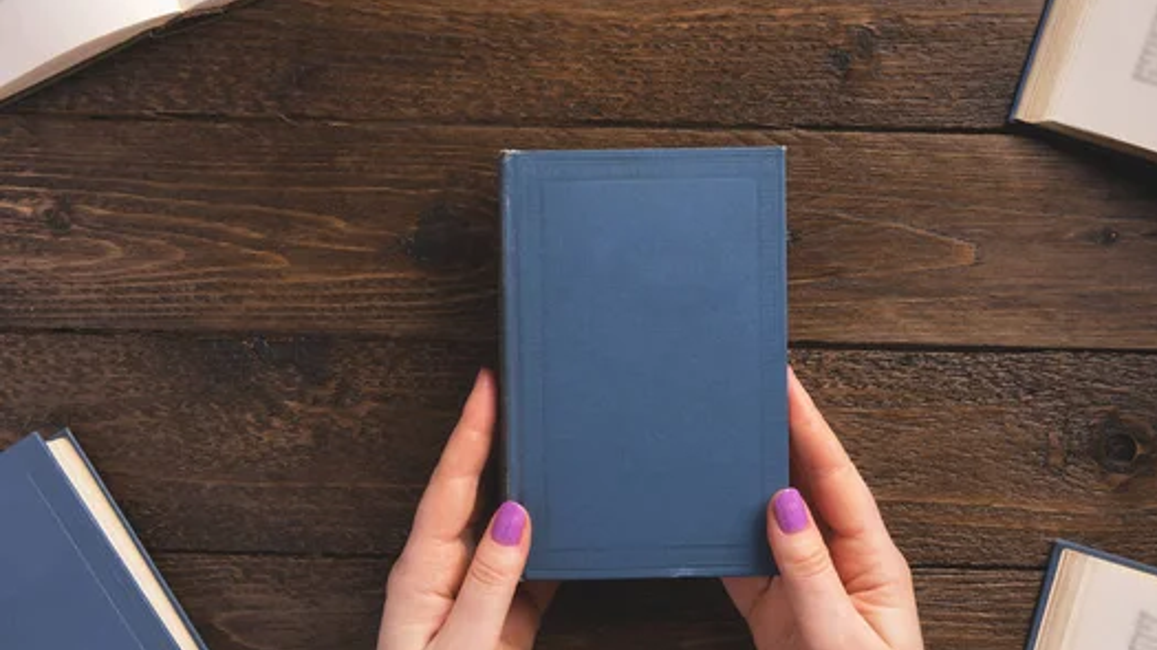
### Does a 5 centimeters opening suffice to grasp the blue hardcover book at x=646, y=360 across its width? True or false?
false

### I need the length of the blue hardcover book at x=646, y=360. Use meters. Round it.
Best guess, 0.17 meters.

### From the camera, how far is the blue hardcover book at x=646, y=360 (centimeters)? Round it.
Close to 69 centimeters.

